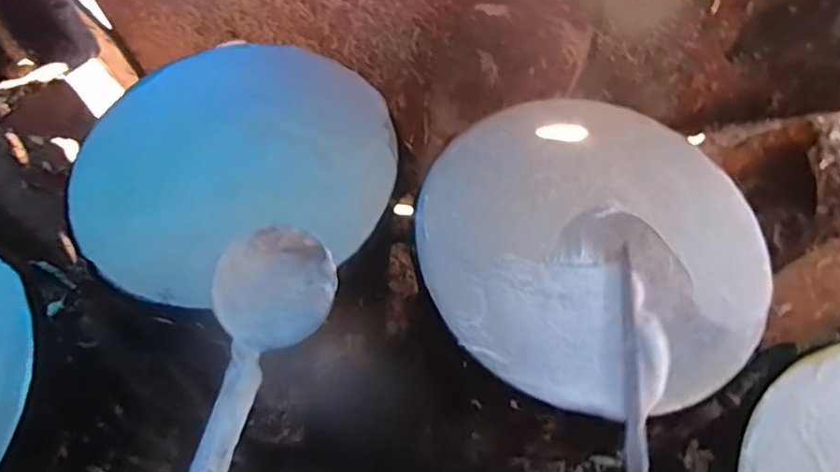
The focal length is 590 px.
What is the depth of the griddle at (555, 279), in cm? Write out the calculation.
Edge pixels: (417, 259), (770, 261)
Actual size ≈ 38.9 cm
Size in the image = √((770 − 417)² + (261 − 259)²) = 353 px
Depth = focal length × actual size / size in the image = 590 × 38.9 / 353 = 65.0 cm
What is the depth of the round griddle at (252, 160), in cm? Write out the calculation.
Edge pixels: (69, 174), (397, 174)
Actual size ≈ 39.4 cm
Size in the image = 397 − 69 = 328 px
Depth = focal length × actual size / size in the image = 590 × 39.4 / 328 = 70.9 cm
